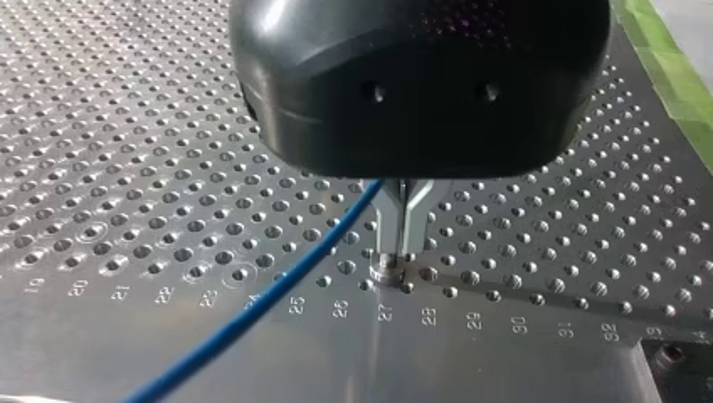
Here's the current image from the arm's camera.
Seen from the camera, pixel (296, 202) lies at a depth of 11.1 inches.
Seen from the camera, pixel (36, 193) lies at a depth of 10.9 inches.
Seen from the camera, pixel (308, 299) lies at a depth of 9.2 inches.
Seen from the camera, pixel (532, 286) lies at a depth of 9.6 inches.
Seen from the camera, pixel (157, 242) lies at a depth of 10.1 inches.
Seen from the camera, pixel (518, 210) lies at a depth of 11.2 inches.
